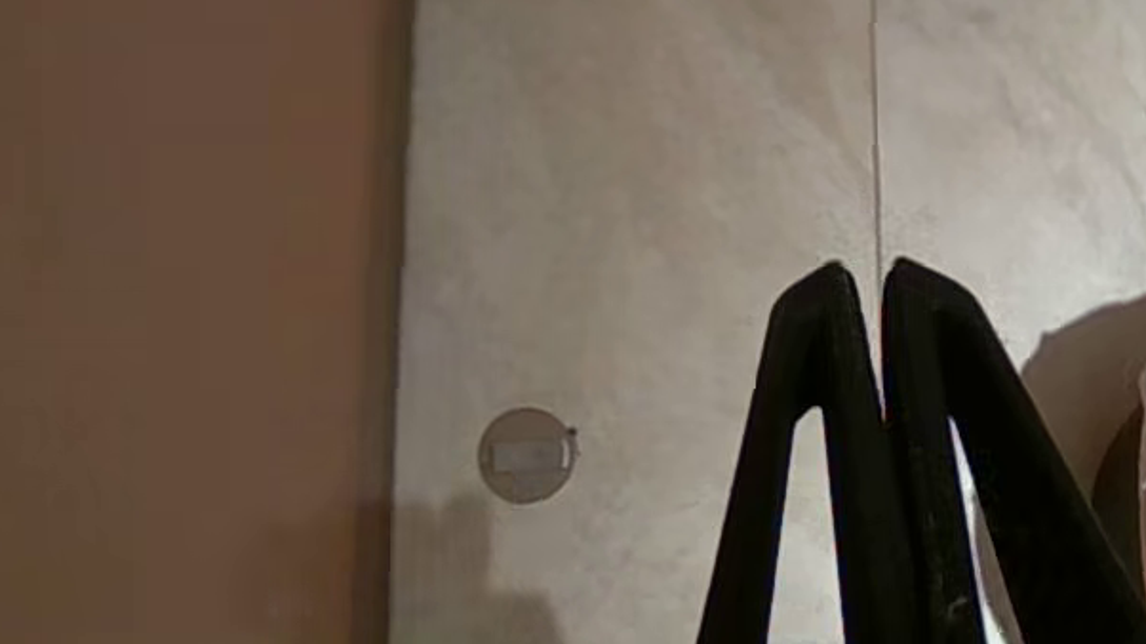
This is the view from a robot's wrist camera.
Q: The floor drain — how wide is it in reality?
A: 0.061 metres
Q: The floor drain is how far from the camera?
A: 0.782 metres
